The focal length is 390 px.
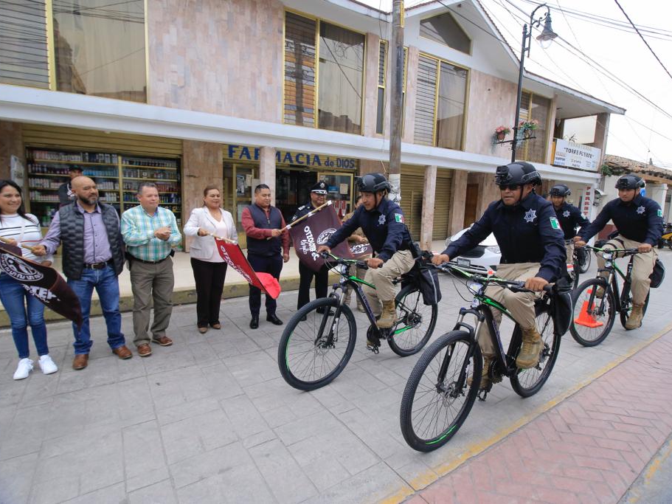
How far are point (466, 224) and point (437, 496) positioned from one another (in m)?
14.6

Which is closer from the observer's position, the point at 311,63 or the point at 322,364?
the point at 322,364

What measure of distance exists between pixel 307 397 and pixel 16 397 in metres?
2.46

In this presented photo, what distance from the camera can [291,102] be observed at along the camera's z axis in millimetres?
9076

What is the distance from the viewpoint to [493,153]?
43.8ft

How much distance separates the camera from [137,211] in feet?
13.6

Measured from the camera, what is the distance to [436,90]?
11595mm

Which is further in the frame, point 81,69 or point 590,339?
point 81,69

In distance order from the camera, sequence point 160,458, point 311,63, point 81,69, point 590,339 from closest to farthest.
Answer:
point 160,458 → point 590,339 → point 81,69 → point 311,63

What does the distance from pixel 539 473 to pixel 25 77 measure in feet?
28.4

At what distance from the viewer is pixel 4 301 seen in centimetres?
355

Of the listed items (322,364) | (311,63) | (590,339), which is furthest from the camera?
(311,63)

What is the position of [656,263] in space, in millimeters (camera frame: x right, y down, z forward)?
(4375, 162, 5221)

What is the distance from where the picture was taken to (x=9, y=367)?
12.7 ft

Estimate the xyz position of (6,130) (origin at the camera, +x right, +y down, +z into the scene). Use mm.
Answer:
(-6424, -2372, 7702)

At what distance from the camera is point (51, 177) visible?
8411mm

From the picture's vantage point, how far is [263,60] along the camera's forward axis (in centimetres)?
848

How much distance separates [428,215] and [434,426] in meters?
9.47

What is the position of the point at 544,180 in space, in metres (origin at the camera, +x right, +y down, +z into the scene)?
(9.59, -3.30, 17.75)

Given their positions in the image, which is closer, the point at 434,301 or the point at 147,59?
the point at 434,301

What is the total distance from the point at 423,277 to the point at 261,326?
2305mm

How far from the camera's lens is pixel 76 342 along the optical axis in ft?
12.9

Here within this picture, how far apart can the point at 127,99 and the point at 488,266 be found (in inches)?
300
